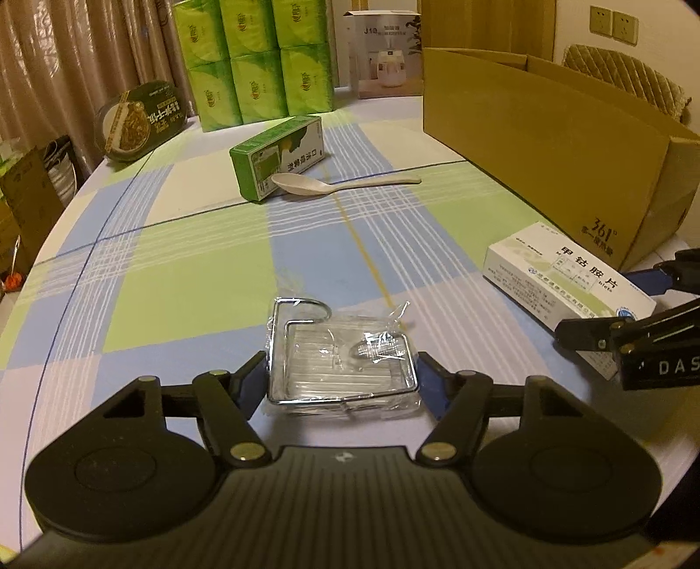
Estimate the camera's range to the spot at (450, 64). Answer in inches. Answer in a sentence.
Relative to the camera, the spot at (450, 64) sits at a depth of 12.0 in.
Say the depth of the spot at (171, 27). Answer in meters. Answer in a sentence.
From the lens, the spot at (171, 27) is about 0.917 m away.
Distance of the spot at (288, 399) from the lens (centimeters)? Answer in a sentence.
The spot at (288, 399) sits 12.9 cm from the camera.
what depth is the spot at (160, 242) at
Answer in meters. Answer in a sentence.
Seen from the camera, the spot at (160, 242) lies at a depth of 0.286 m.
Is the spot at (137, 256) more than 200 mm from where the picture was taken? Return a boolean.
True
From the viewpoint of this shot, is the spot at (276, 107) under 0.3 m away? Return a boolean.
False
